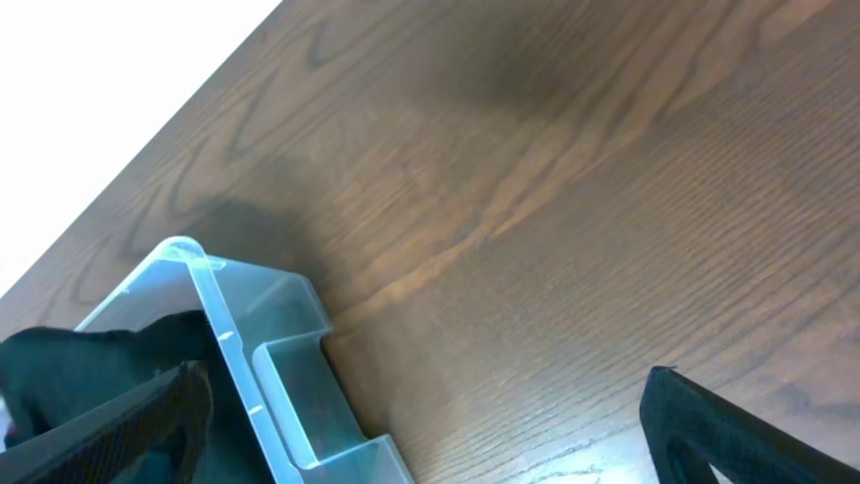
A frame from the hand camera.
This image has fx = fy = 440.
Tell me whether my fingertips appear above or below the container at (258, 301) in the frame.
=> Below
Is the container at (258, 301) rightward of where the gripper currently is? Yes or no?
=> No
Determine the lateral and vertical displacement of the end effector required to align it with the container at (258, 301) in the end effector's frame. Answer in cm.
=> 12.9 left, 11.0 down
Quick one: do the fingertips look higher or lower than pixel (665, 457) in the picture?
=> Higher
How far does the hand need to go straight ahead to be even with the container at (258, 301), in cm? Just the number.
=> 21.1
